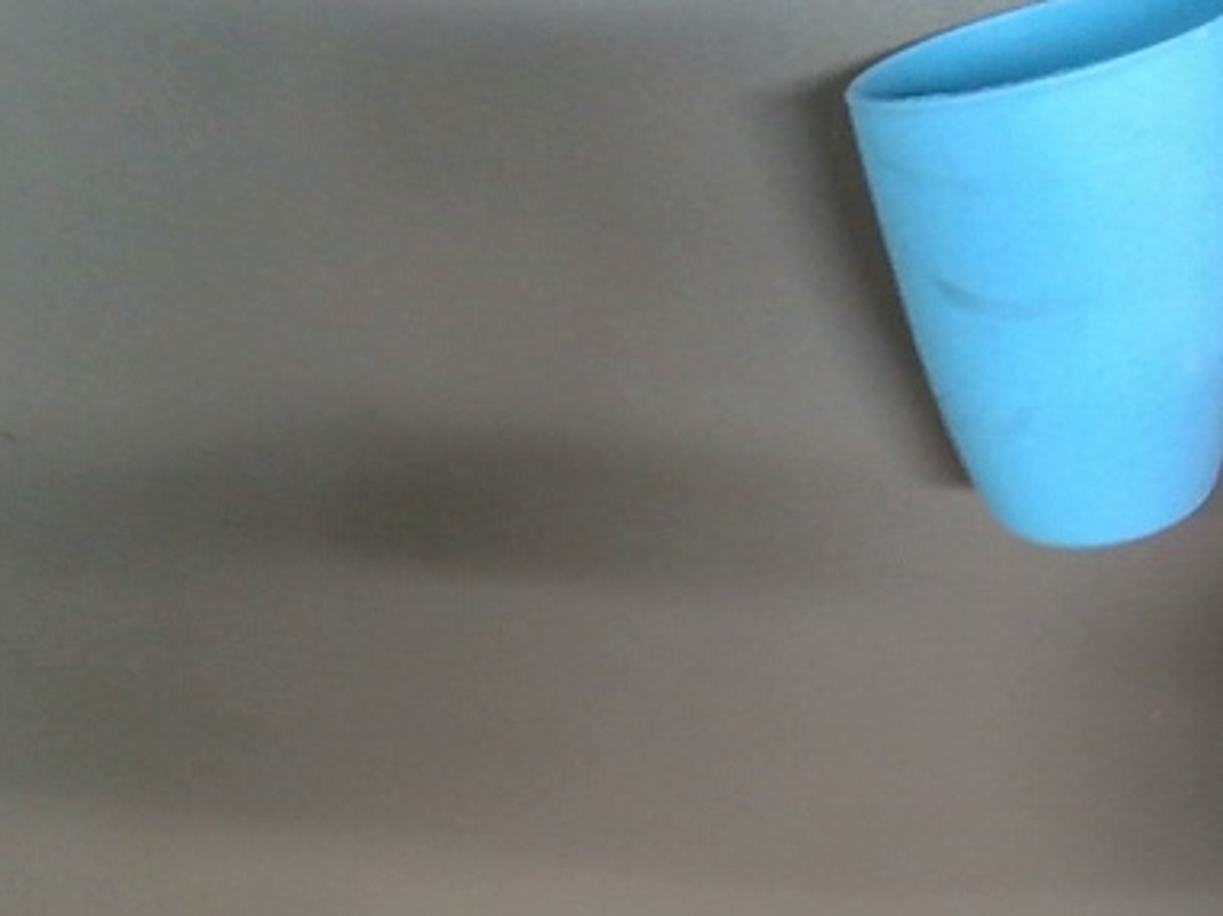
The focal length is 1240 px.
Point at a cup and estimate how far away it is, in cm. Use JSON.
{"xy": [1054, 148], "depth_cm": 22.0}
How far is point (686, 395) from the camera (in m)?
0.314
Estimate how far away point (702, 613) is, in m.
0.344
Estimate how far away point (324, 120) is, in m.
0.288
